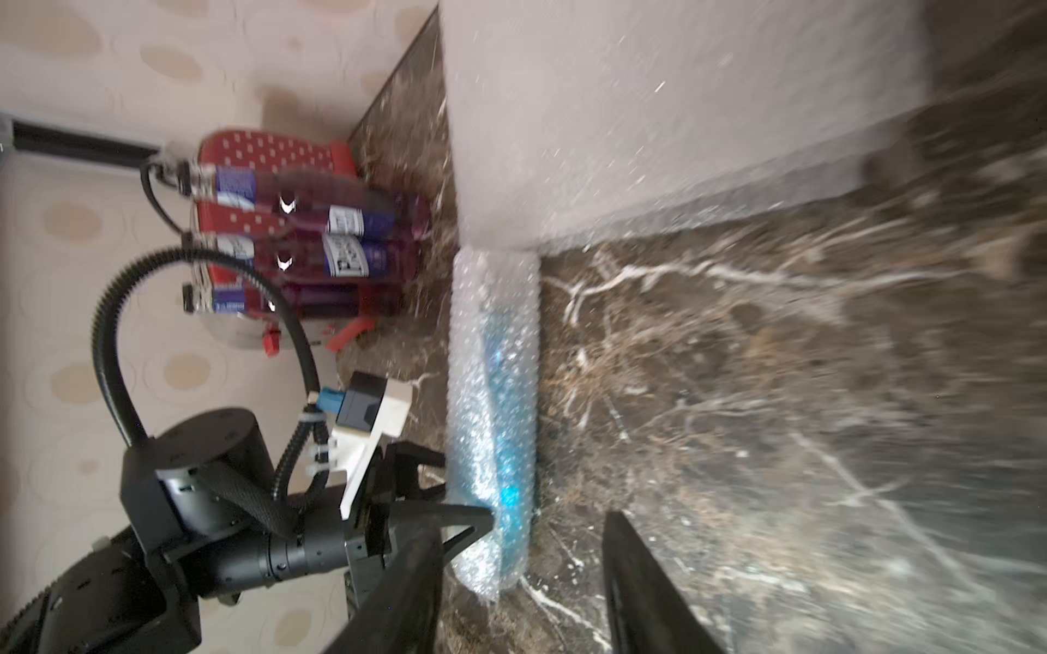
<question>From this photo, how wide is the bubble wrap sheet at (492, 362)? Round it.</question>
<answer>3 in</answer>
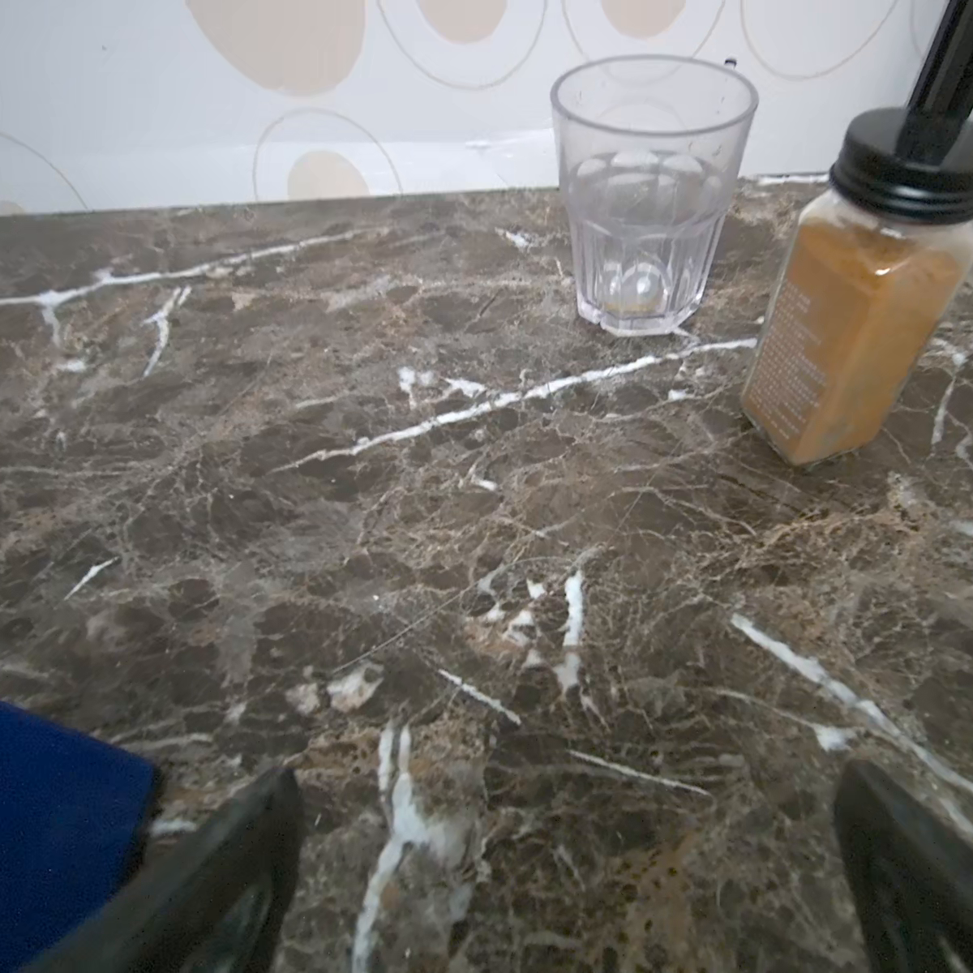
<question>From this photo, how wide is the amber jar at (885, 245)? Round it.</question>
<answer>2 in</answer>
